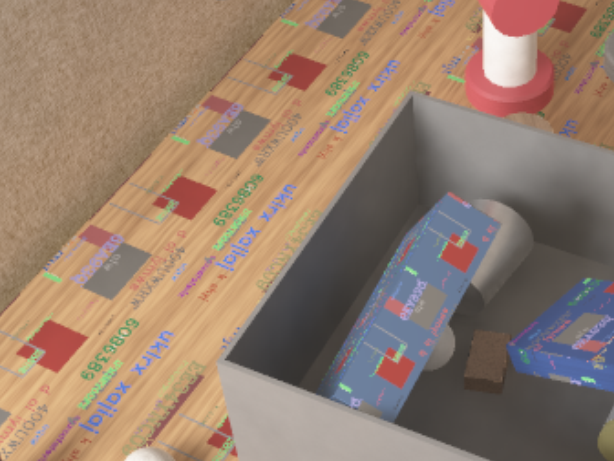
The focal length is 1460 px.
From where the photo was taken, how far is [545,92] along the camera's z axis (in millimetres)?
1745

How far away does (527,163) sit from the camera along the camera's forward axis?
5.043 ft

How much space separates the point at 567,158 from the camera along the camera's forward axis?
1.50 meters

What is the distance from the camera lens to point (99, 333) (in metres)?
1.59

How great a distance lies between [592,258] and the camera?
1589mm

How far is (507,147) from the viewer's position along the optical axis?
153.5 cm
